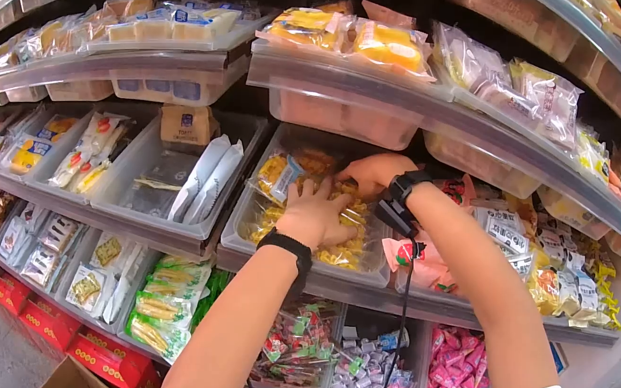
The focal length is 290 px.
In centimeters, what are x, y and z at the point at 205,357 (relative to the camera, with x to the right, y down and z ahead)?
(-8.1, 12.2, 18.6)

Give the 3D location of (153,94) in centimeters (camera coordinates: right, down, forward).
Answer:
(-23.9, -16.3, 38.9)

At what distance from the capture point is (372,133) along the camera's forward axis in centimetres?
38.9

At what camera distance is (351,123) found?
0.39 metres

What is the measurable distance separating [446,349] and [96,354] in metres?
1.02

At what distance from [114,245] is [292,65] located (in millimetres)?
728

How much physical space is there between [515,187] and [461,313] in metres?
0.21

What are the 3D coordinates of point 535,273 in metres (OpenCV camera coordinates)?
(0.391, 0.117, 0.379)

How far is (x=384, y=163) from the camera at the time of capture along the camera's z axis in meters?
0.41

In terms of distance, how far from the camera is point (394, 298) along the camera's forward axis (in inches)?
15.01

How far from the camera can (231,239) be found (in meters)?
0.40

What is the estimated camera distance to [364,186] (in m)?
0.46

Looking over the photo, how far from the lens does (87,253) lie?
66.7 centimetres

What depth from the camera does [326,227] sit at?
39.1cm

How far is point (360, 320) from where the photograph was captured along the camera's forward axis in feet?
2.42

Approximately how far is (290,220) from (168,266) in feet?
1.62
